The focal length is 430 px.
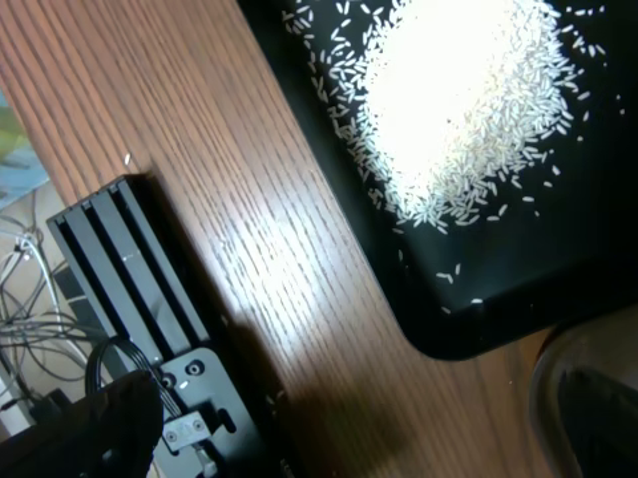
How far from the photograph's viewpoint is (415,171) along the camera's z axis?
0.226 meters

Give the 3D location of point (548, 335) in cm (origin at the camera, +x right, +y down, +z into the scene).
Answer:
(12.7, 5.3, 22.7)

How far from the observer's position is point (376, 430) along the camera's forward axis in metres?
0.258

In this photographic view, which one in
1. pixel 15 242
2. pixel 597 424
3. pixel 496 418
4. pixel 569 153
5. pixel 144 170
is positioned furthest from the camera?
pixel 15 242

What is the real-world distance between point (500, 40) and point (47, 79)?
0.850ft

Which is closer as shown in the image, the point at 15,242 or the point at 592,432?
the point at 592,432

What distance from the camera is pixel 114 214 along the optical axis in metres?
0.250

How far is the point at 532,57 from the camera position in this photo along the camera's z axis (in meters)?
0.205

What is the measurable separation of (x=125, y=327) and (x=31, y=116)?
0.141 meters

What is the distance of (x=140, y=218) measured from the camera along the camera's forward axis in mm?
248

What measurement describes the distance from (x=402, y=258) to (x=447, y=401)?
90 mm

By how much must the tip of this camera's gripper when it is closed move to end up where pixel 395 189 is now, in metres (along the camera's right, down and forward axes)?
(0.034, -0.061, 0.135)

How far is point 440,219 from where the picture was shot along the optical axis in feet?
0.745

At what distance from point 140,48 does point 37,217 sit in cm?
132.4

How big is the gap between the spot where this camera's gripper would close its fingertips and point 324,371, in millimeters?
171

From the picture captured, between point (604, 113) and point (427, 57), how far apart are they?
0.303 feet

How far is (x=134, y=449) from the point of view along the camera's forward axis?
90mm

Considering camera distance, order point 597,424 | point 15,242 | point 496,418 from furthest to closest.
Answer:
1. point 15,242
2. point 496,418
3. point 597,424

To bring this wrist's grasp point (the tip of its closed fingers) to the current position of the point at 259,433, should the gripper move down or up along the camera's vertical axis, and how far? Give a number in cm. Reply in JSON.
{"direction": "down", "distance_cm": 7.4}

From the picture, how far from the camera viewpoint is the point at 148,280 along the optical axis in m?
0.253

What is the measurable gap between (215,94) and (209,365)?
0.151 m

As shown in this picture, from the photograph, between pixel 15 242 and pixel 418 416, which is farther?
pixel 15 242

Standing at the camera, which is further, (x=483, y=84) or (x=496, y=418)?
(x=496, y=418)

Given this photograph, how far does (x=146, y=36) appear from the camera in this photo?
9.99 inches

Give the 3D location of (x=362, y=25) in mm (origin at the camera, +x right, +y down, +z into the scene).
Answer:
(23, -110, 221)

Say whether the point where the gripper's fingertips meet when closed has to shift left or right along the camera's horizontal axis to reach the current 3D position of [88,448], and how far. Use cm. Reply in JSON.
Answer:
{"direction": "left", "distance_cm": 4.6}

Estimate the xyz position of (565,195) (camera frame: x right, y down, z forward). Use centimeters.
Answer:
(12.7, -2.2, 21.1)
